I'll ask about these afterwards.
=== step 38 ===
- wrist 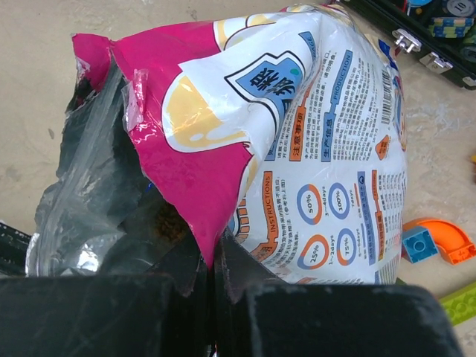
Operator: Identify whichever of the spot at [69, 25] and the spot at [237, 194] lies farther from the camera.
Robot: spot at [69, 25]
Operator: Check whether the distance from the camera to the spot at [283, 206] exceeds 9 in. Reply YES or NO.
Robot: NO
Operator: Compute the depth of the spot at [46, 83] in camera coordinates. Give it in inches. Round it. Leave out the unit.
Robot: 16
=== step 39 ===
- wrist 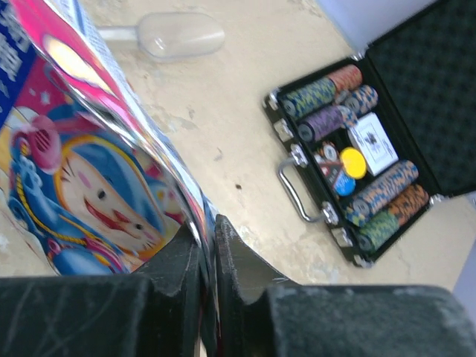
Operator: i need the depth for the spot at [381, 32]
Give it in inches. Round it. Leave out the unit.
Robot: 24
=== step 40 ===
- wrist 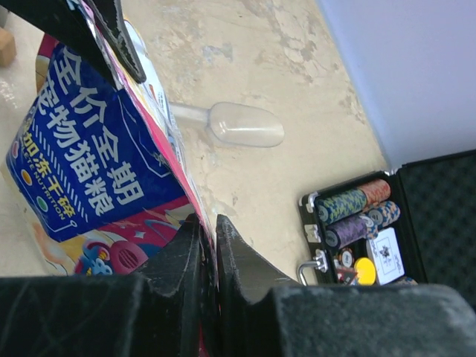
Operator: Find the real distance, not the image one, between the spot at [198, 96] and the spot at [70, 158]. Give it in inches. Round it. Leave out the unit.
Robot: 12
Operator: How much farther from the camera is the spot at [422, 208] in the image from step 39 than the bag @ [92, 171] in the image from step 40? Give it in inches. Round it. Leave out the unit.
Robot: 15
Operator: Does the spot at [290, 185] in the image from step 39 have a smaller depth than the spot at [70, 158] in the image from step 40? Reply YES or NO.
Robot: NO
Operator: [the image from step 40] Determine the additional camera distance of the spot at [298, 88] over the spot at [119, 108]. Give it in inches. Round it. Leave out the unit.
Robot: 17
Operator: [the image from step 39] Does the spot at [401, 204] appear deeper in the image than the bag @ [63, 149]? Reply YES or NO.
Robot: YES
